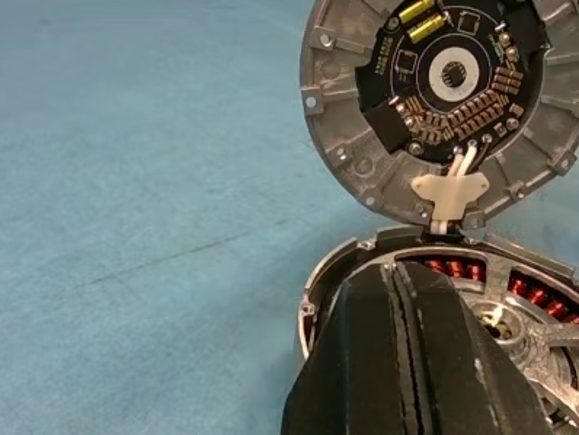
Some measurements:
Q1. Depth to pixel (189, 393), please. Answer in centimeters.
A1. 15.3

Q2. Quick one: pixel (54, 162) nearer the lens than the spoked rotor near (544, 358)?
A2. No.

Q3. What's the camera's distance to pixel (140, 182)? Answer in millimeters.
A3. 233

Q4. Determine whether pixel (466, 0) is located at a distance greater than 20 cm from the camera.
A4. No.

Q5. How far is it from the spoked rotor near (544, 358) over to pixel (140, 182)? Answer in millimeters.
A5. 165

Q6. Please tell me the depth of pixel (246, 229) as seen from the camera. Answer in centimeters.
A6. 21.5

